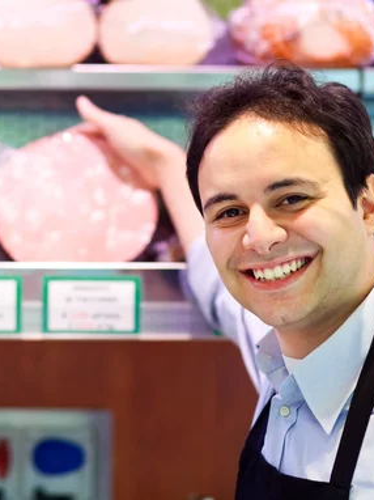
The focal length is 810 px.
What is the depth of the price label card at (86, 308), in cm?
141.5
